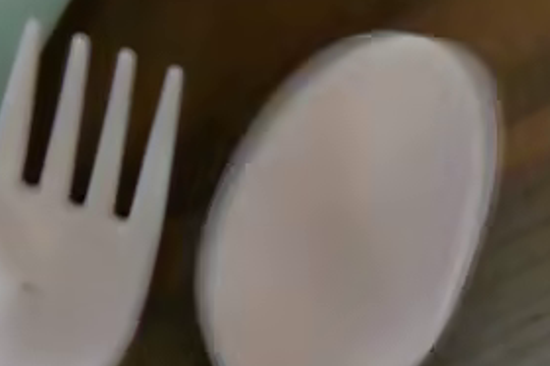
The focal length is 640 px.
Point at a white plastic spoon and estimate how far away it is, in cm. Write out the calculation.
Location: (354, 201)
Edges: (202, 251), (436, 340)
Apparent span = √((436 - 202)² + (340 - 251)²) = 250 px
True span ≈ 3.3 cm
Distance = focal length × true span / apparent span = 640 × 3.3 / 250 = 8.4 cm
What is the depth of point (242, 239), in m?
0.08
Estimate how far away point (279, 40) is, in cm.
8.1
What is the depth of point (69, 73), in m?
0.08
